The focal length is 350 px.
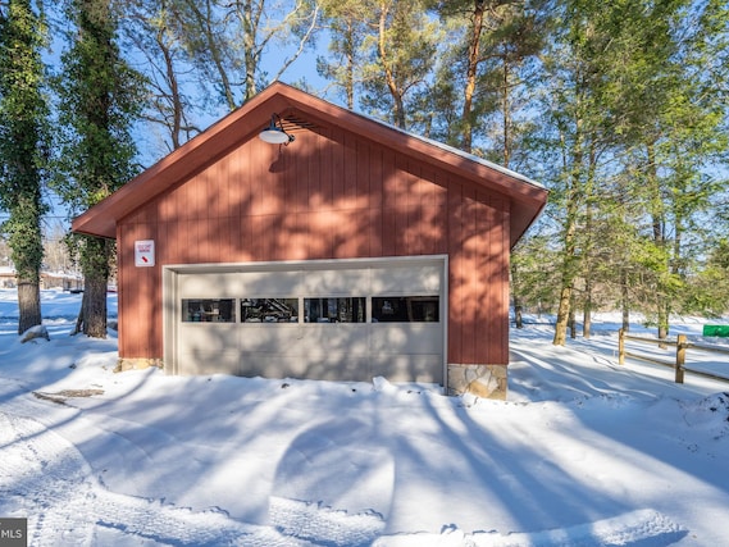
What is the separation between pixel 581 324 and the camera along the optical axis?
95.5ft

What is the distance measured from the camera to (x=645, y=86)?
33.3 ft

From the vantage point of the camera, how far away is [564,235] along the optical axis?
442 inches

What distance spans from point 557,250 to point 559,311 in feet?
6.87

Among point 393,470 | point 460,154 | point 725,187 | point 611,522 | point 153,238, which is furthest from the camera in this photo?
point 725,187

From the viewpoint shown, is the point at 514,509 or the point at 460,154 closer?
the point at 514,509

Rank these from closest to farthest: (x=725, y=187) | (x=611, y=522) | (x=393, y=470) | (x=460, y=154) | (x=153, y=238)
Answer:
(x=611, y=522)
(x=393, y=470)
(x=460, y=154)
(x=153, y=238)
(x=725, y=187)

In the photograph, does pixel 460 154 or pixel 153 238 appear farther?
pixel 153 238

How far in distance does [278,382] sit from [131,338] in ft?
10.5

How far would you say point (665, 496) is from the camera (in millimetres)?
2932

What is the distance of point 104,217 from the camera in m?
6.39

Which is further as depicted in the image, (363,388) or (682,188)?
(682,188)

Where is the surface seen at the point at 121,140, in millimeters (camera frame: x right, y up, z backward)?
(-7044, 3844, -9766)

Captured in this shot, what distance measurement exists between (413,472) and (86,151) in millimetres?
10795

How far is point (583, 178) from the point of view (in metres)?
11.0

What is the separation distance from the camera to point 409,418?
181 inches

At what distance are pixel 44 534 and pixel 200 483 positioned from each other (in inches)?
41.0

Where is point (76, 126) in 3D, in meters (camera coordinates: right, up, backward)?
(-7.42, 3.78, -8.64)

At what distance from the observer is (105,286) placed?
10.2 meters

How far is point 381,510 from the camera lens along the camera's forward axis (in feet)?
8.88

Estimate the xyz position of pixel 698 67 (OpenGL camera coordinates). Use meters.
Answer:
(10.15, 6.28, -11.16)

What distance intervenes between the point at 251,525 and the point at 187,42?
1397 cm

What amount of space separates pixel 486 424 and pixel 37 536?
14.3 feet
